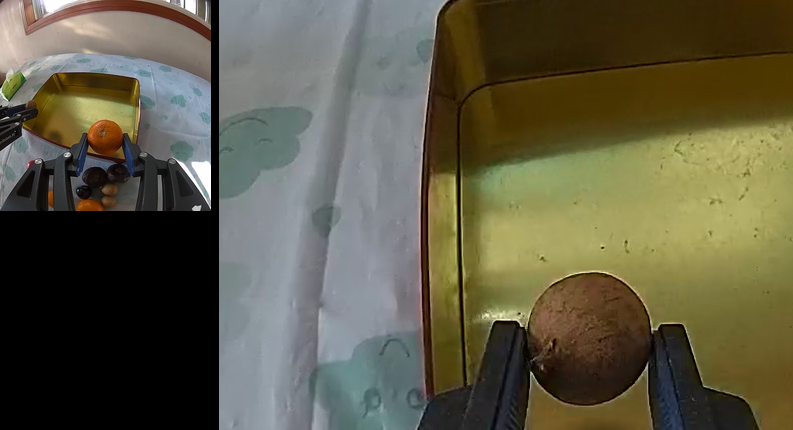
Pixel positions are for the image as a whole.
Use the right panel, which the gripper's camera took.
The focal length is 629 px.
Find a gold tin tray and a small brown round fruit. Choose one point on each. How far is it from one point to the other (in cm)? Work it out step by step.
Gold tin tray: pixel (787, 18), depth ≈ 23.0 cm
Small brown round fruit: pixel (588, 336), depth ≈ 11.0 cm
Offset in the image plane ≈ 11.9 cm
Depth offset = 23.0 - 11.0 = 12.0 cm
Straight-line distance = √(offset in the image plane² + depth offset²) = √(11.9² + 12.0²) = 16.9 cm
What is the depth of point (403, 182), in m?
0.22
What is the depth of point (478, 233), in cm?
20.9
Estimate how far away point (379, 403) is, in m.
0.18
